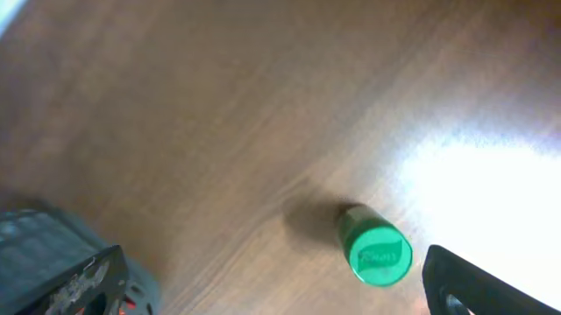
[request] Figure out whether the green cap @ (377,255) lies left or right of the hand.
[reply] Looks like right.
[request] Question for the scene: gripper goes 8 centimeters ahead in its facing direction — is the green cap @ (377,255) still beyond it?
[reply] Yes.
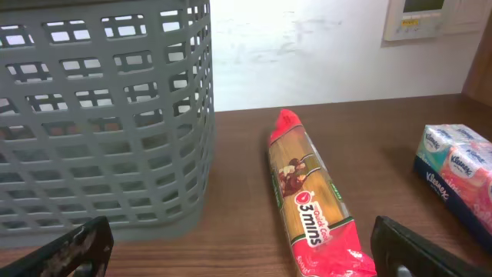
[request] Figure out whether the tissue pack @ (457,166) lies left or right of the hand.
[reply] Looks like right.
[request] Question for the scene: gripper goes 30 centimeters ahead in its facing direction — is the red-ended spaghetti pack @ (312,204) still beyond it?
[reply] No.
